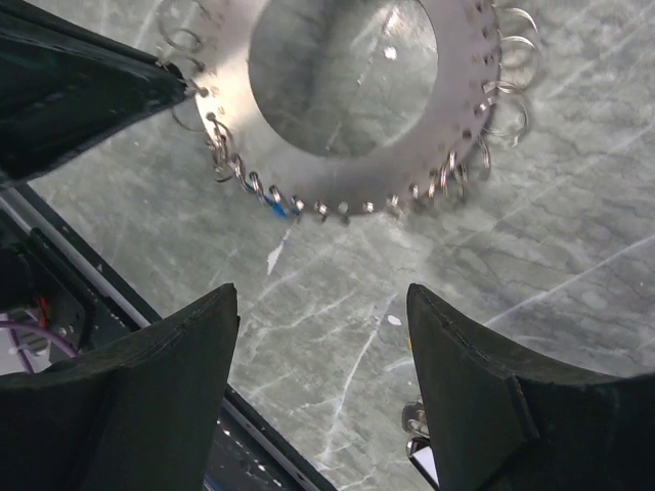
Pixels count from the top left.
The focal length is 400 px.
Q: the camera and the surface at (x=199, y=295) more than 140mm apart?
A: Yep.
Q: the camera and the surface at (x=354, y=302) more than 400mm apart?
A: Nope.
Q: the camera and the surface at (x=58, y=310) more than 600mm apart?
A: Nope.
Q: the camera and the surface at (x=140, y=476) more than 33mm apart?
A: Yep.
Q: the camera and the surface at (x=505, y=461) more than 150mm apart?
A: Nope.
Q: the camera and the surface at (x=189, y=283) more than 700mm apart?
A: Nope.
